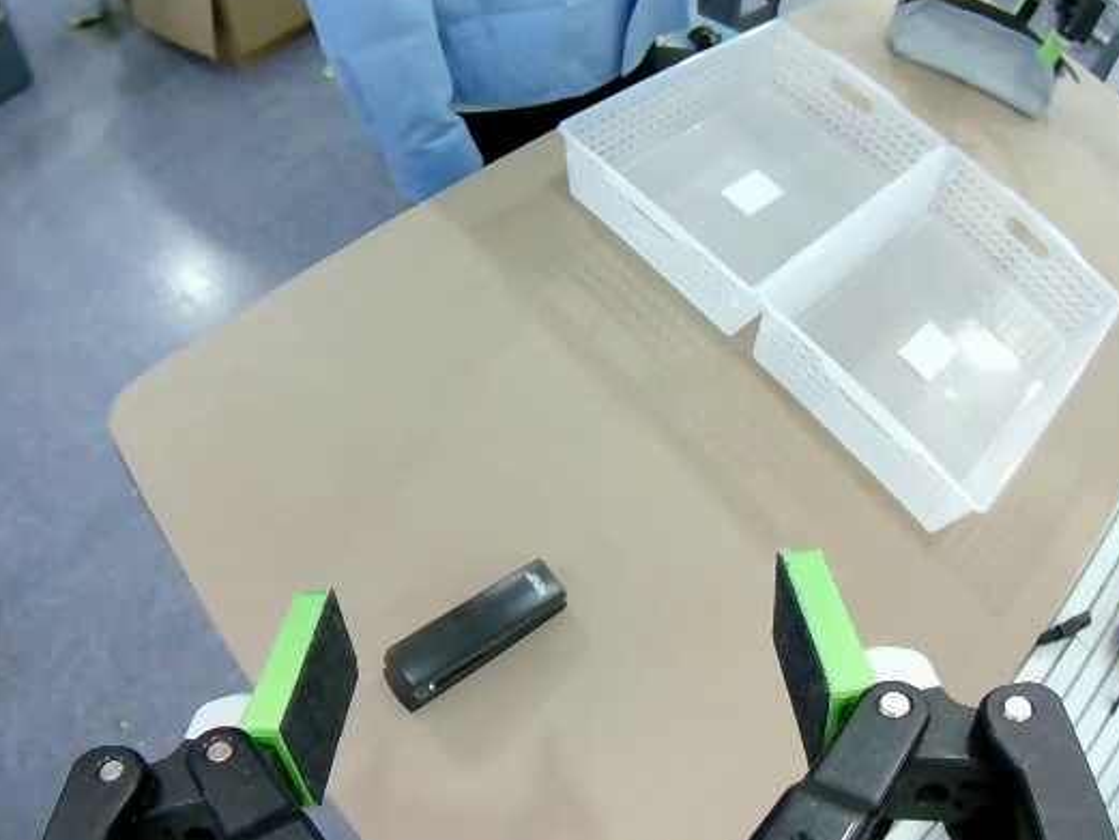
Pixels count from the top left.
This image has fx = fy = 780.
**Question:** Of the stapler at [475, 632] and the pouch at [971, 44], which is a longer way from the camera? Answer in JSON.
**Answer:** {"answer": "pouch"}

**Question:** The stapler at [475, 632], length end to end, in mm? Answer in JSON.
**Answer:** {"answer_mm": 118}

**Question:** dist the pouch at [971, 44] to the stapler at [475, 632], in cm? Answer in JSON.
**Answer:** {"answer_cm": 82.9}

